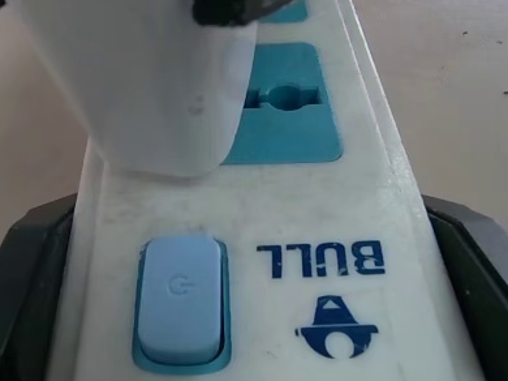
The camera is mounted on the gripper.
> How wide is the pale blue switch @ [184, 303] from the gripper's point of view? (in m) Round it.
0.01 m.
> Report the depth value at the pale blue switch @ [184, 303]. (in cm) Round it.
7 cm.
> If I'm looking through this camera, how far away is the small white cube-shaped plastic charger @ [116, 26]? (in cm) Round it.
6 cm.
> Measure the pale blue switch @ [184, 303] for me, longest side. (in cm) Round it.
2 cm.
